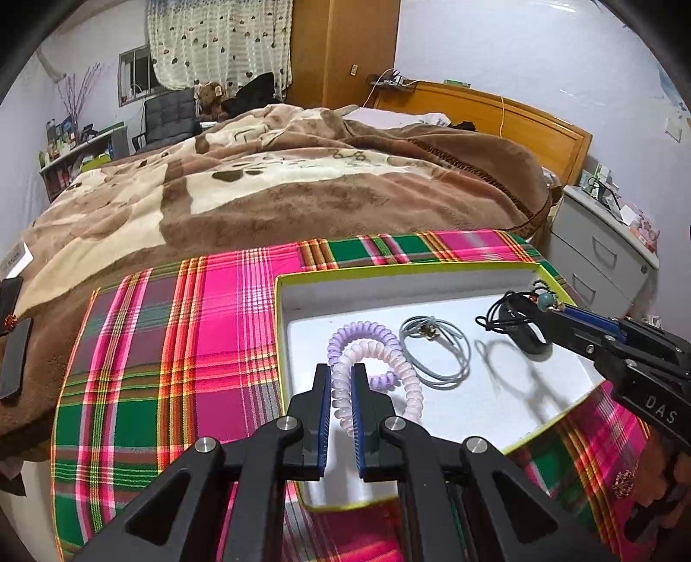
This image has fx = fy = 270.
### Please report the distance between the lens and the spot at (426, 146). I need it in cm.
76.9 cm

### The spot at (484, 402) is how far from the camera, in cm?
15.7 cm

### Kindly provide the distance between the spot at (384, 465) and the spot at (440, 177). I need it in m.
0.804 m

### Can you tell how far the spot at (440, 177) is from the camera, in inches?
27.2 in

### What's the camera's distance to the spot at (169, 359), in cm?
16.4 cm

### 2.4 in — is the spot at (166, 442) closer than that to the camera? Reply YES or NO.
NO

